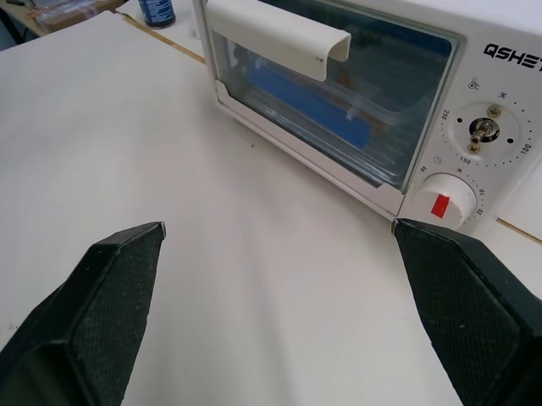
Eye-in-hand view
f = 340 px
The spot at [423, 58] lies at roughly 7.9 in from the camera.
The camera depth at the spot at [103, 309] is 2.6 in.
From where the picture was taken, the spot at [463, 121] is about 7.8 in away.
